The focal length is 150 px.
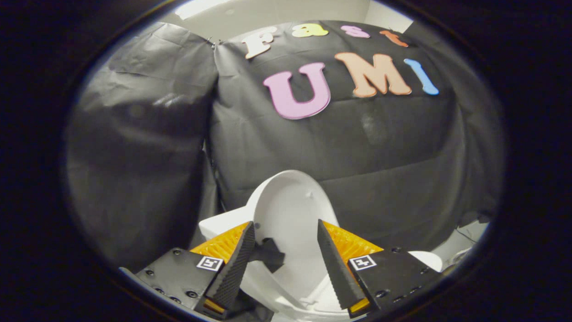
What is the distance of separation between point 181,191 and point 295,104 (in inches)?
25.18

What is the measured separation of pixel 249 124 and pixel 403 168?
2.554 feet

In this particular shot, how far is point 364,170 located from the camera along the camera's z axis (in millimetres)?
586

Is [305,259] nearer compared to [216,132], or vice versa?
[305,259]

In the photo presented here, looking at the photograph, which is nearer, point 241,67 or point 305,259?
point 305,259

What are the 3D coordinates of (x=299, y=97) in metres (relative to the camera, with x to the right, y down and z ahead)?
(0.060, -0.339, 0.635)

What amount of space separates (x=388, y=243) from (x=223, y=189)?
92.7cm

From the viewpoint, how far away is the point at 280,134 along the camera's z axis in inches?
26.44

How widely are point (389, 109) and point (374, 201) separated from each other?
484 mm

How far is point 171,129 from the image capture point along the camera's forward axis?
44.4cm

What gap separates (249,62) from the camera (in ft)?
2.266

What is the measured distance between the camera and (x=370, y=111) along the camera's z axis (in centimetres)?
55.2

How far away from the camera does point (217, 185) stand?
0.685 metres

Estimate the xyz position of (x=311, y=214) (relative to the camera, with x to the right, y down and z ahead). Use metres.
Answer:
(0.072, 0.176, 0.399)

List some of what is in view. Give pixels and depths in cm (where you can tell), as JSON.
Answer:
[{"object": "black cloth wall", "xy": [382, 146], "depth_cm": 55.8}, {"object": "pale ceiling", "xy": [268, 13]}, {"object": "toilet lid", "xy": [291, 210]}, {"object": "white fixture", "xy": [427, 260]}]

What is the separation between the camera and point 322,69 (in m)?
0.571

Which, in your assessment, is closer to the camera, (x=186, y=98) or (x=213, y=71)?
(x=186, y=98)

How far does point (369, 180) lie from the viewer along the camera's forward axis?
1.901 ft
